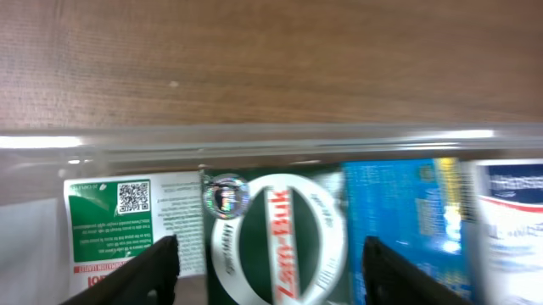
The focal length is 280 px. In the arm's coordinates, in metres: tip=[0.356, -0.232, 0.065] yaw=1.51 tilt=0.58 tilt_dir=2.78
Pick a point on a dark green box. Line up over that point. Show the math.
Dark green box: at (271, 246)
Where the gripper would land: (261, 240)
Error right in the picture ≈ 0.004 m
Error up in the picture ≈ -0.003 m
Picture right, in the arm's axes = (cos(yaw), sin(yaw)) = (cos(1.51), sin(1.51)) = (0.061, 0.998)
Picture up, in the arm's axes = (-sin(yaw), cos(yaw)) = (-0.998, 0.061)
Move = error right × picture right + error up × picture up = 0.004 × (0.061, 0.998) + (-0.003) × (-0.998, 0.061) = (0.003, 0.004) m
New position = tip + move = (0.356, -0.232) + (0.003, 0.004) = (0.359, -0.228) m
Distance to move = √(0.003² + 0.004²) = 0.005 m
Lined up already (within 0.02 m)? 0.005 < 0.02, so yes
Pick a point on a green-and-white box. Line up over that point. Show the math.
Green-and-white box: at (119, 221)
Where the gripper would land: (261, 240)
Error right in the picture ≈ -0.060 m
Error up in the picture ≈ 0.005 m
Picture right, in the arm's axes = (cos(yaw), sin(yaw)) = (cos(1.51), sin(1.51)) = (0.061, 0.998)
Picture up, in the arm's axes = (-sin(yaw), cos(yaw)) = (-0.998, 0.061)
Move = error right × picture right + error up × picture up = -0.060 × (0.061, 0.998) + 0.005 × (-0.998, 0.061) = (-0.009, -0.060) m
New position = tip + move = (0.356, -0.232) + (-0.009, -0.060) = (0.347, -0.292) m
Distance to move = √((-0.009)² + (-0.060)²) = 0.061 m
Lined up already (within 0.02 m)? 0.061 ≥ 0.02, so no
